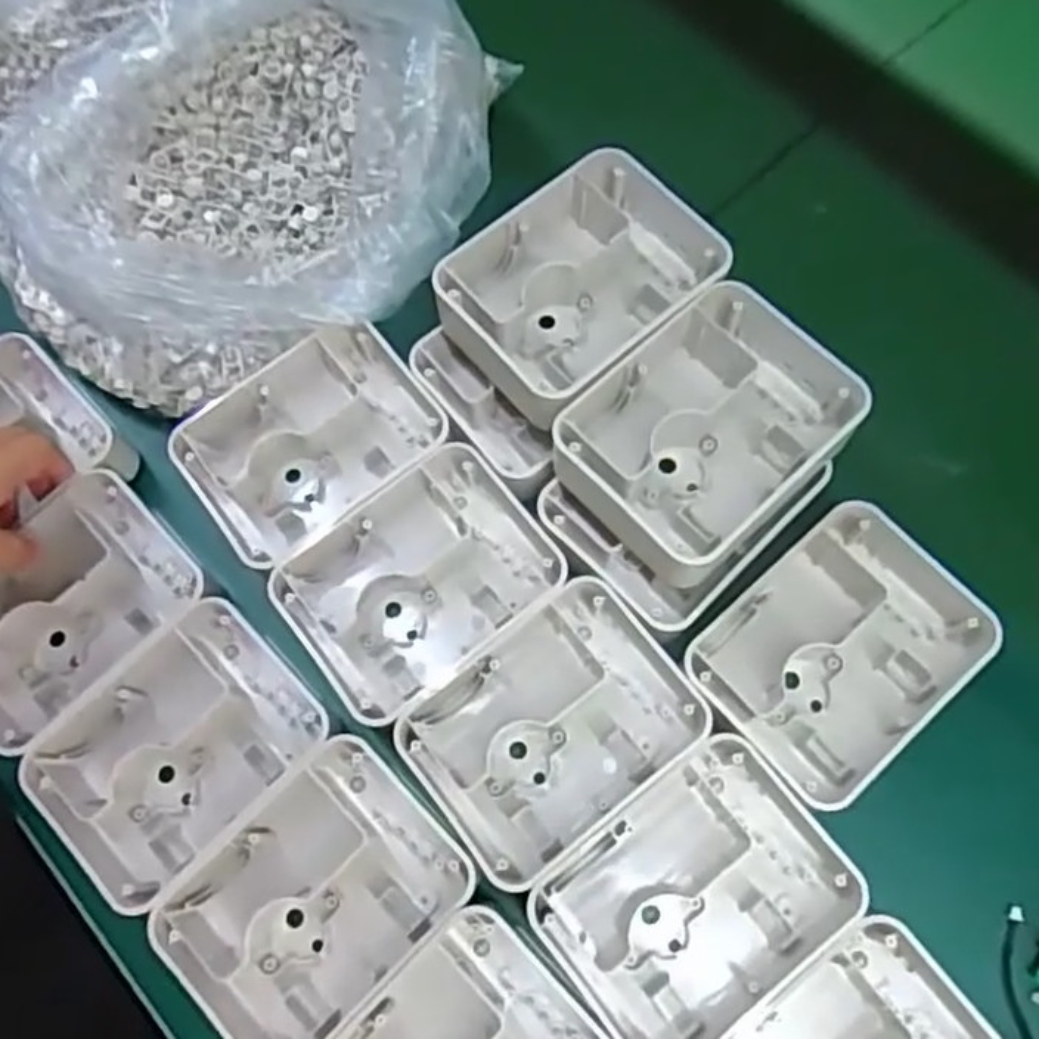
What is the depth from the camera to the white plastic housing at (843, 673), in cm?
46.7
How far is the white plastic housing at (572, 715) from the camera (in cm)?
46.3
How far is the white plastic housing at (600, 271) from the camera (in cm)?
49.2
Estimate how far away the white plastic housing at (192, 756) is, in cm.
46.9
